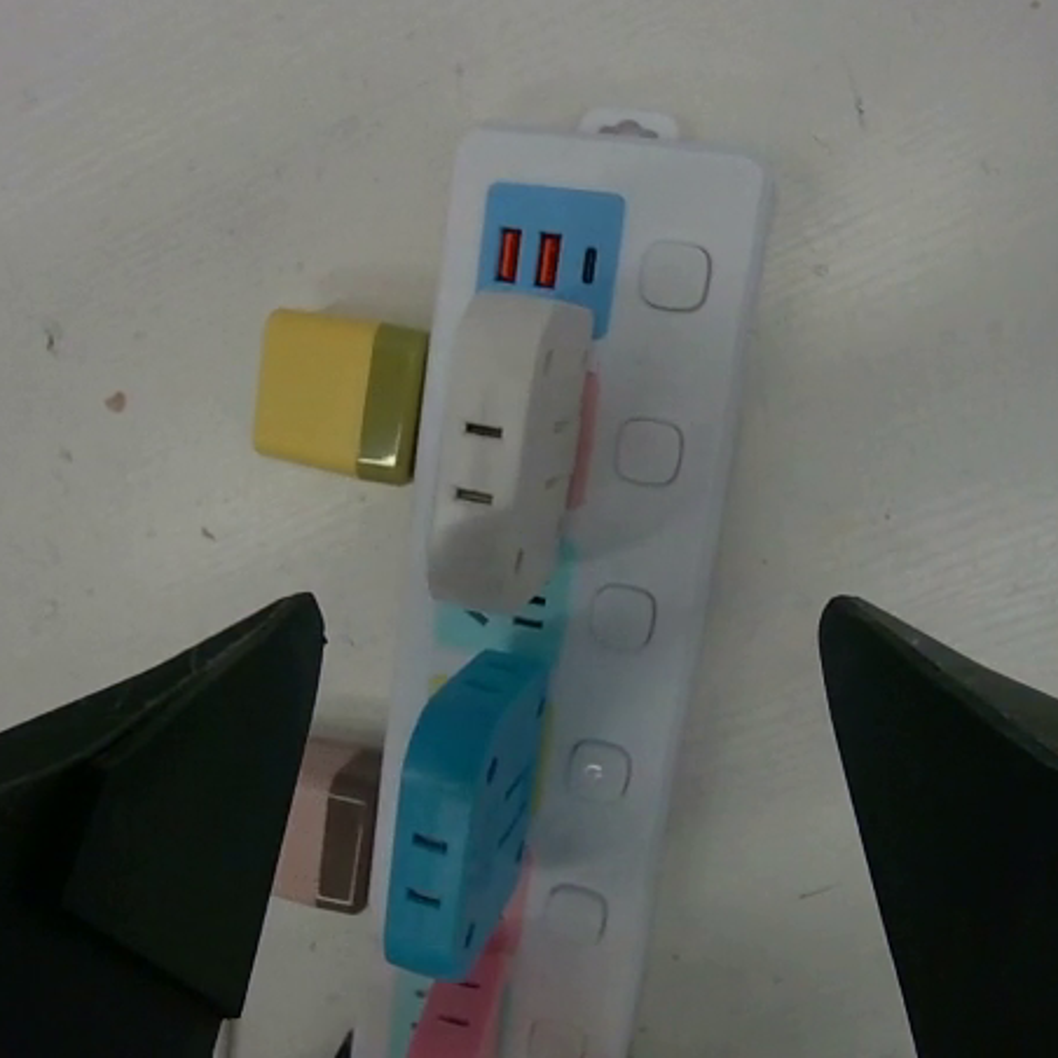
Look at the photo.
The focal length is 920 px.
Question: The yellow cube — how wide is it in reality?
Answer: About 1.7 inches.

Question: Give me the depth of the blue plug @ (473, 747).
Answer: About 7.3 inches.

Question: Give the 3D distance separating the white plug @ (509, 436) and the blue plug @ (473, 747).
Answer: About 2.5 inches.

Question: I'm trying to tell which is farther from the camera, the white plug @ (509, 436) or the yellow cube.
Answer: The yellow cube.

